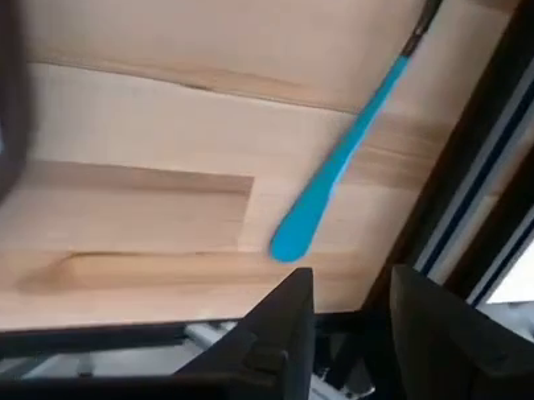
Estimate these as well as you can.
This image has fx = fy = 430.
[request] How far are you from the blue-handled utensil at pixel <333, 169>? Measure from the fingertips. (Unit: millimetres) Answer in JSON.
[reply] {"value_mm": 99}
